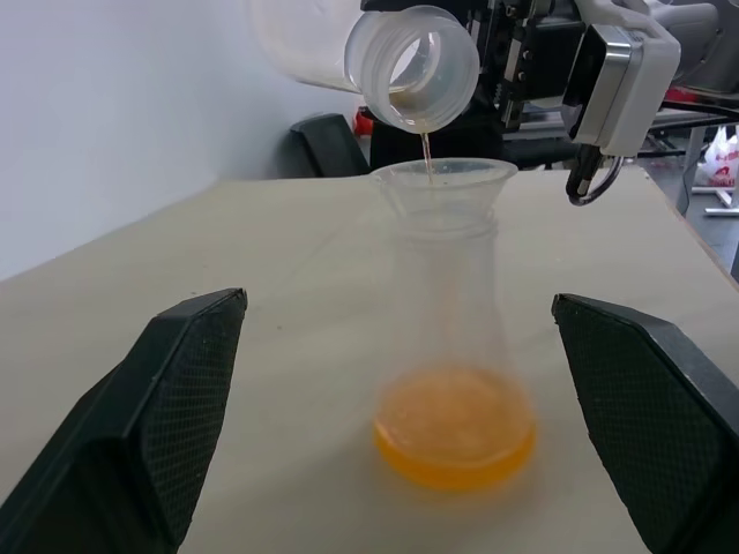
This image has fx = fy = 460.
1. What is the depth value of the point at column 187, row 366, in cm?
About 7.0 cm
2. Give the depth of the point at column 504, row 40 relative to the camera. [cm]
About 19.4 cm
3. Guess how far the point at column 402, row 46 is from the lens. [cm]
About 17.3 cm
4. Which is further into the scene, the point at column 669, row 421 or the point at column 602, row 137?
The point at column 602, row 137
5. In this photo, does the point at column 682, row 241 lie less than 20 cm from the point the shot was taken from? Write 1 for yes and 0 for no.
0
